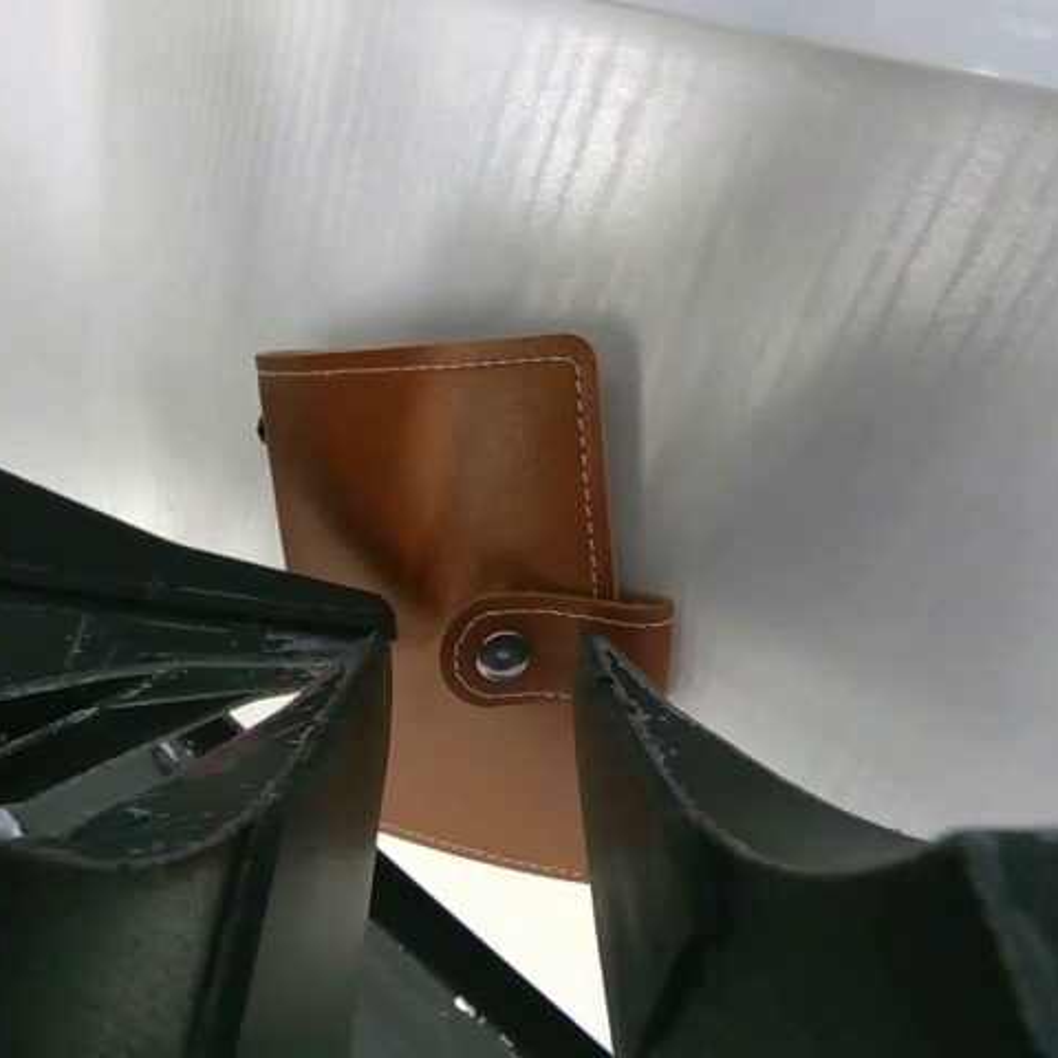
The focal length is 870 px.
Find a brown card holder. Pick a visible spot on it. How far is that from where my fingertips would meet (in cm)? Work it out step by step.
Where the fingertips would meet: at (482, 653), depth: about 14.9 cm
Brown card holder: at (439, 472), depth: about 15.1 cm
Ahead = object depth - fingertip depth = 15.1 - 14.9 = 0.2 cm
Right of the fingertips: about -0.8 cm
Down from the fingertips: about -3.1 cm
Distance = sqrt(ahead^2 + right^2 + down^2) = sqrt(0.2^2 + (-0.8)^2 + (-3.1)^2) = 3.2 cm
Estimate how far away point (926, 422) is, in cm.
12.0
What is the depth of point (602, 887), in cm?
11.9
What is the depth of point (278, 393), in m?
0.164
